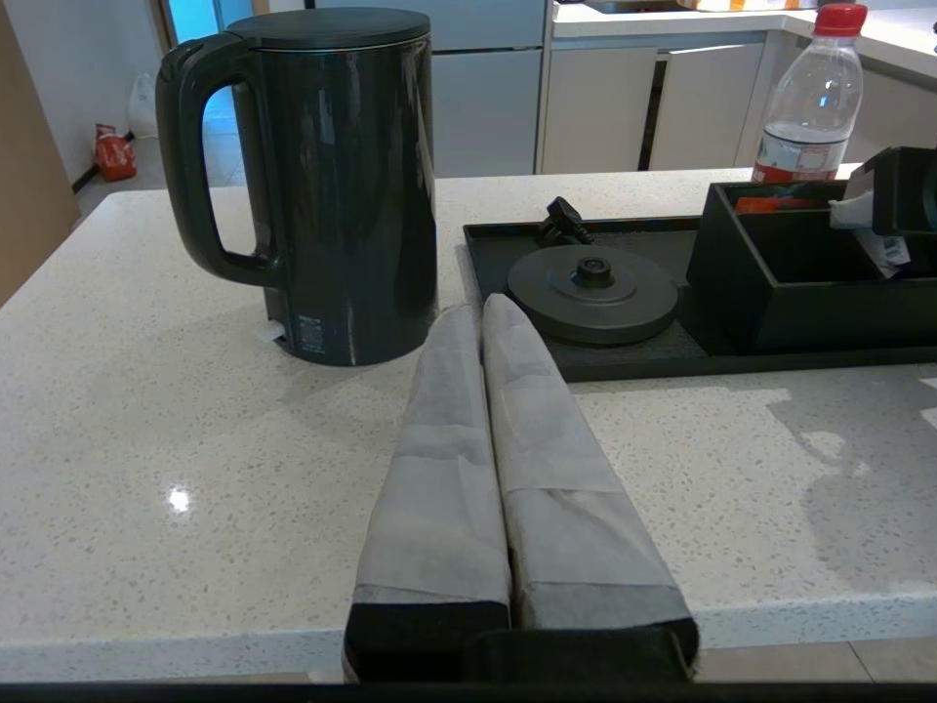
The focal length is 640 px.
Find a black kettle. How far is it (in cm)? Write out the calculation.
Pixel: (340, 185)
Endpoints: (167, 192), (434, 184)
Apparent span = sqrt((434 - 167)^2 + (192 - 184)^2) = 267 px
Real span: about 17.5 cm
Distance = focal length * real span / apparent span = 640 * 17.5 / 267 = 41.9 cm
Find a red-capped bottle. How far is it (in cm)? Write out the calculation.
Pixel: (810, 97)
Endpoints: (777, 83), (859, 109)
Apparent span = sqrt((859 - 777)^2 + (109 - 83)^2) = 86 px
Real span: about 6.5 cm
Distance = focal length * real span / apparent span = 640 * 6.5 / 86 = 48.4 cm
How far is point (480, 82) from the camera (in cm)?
178.6
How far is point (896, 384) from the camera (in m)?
0.45
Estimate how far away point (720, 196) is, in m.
0.49
